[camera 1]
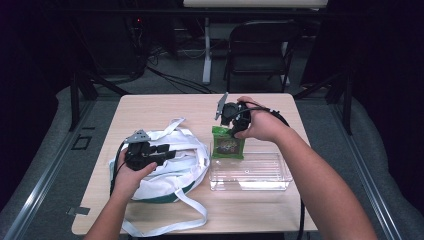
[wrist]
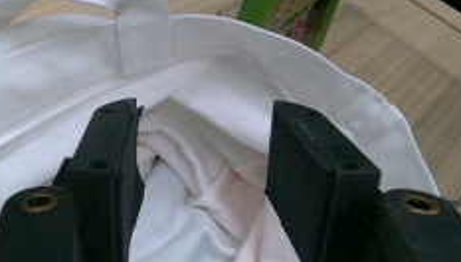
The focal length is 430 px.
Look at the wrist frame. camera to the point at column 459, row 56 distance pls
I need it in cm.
45.1 centimetres

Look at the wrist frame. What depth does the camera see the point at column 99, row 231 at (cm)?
7.8 centimetres

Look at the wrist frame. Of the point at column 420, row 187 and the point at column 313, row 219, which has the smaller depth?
the point at column 313, row 219

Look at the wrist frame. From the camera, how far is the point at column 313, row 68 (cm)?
19.7 centimetres

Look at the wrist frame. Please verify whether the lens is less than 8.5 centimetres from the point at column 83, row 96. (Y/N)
N

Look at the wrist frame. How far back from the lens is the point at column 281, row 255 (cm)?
20.7 centimetres

